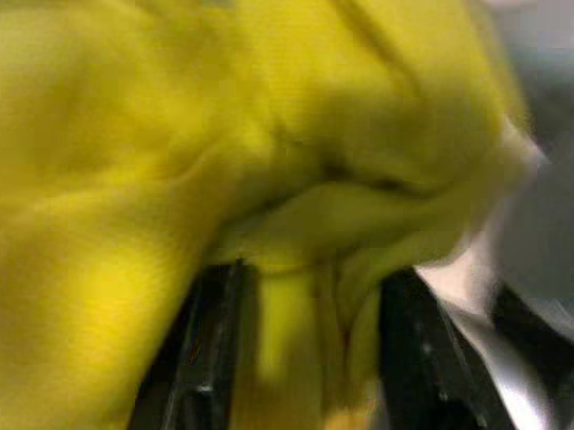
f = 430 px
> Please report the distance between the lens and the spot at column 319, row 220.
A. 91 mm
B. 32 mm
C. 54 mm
A.
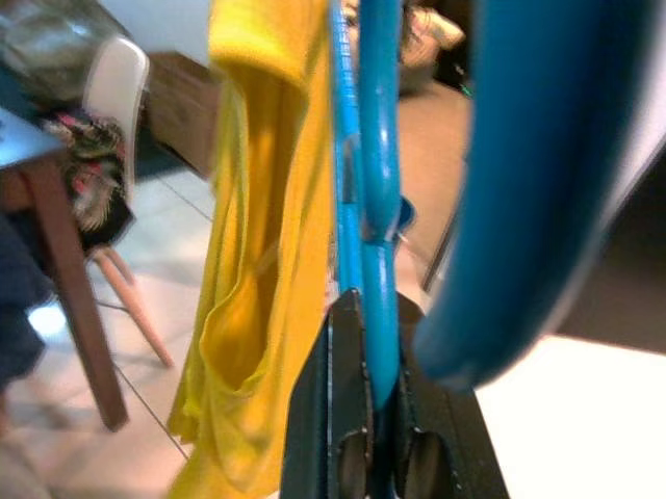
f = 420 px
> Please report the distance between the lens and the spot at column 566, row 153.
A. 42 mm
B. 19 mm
A.
